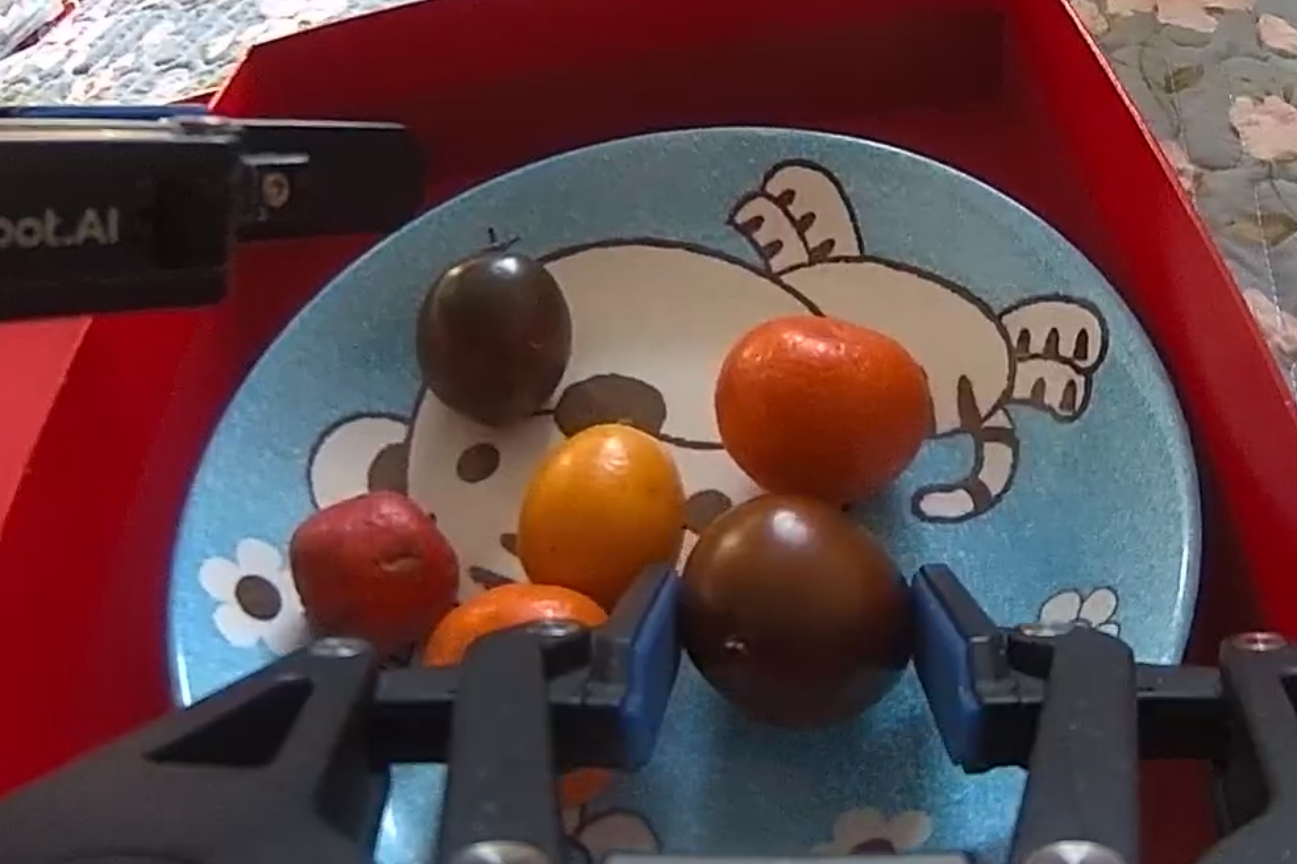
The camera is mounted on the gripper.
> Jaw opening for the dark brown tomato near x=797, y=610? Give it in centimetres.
3.2 centimetres
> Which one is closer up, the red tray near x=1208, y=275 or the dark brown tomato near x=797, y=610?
the dark brown tomato
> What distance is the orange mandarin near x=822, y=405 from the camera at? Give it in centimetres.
17.7 centimetres
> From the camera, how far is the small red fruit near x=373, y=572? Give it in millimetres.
169 millimetres
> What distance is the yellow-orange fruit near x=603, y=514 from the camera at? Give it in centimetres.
17.2 centimetres
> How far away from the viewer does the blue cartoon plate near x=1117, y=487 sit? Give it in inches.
6.8 inches
